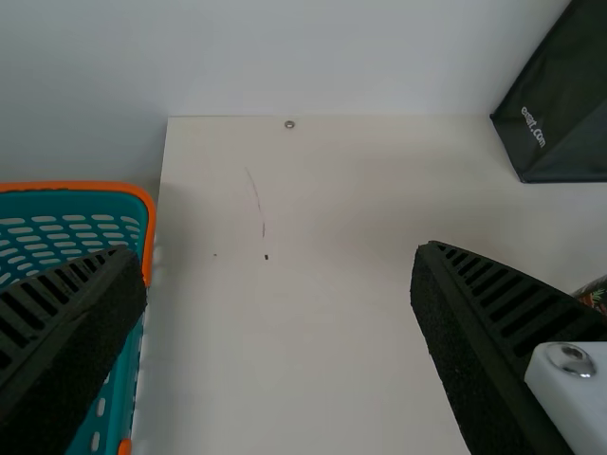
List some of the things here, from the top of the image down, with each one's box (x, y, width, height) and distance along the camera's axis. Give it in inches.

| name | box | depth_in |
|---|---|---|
| black fabric bag | [490, 0, 117, 182] | 18.1 |
| teal plastic basket | [0, 188, 155, 267] | 17.6 |

